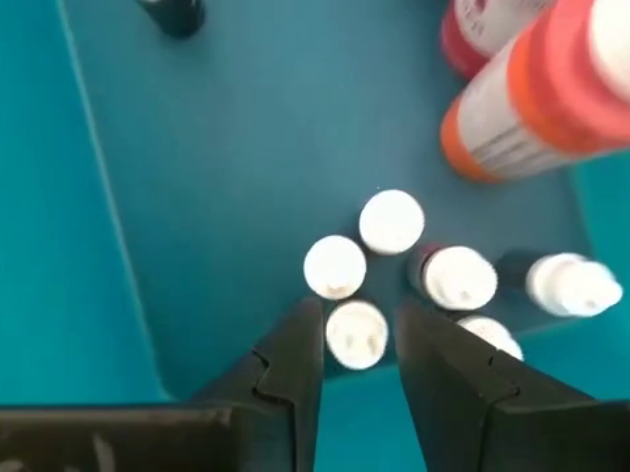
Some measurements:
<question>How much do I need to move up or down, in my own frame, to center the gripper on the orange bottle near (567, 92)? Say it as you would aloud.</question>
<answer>up by fifty-four millimetres</answer>
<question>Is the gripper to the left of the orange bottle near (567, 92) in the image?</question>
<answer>yep</answer>
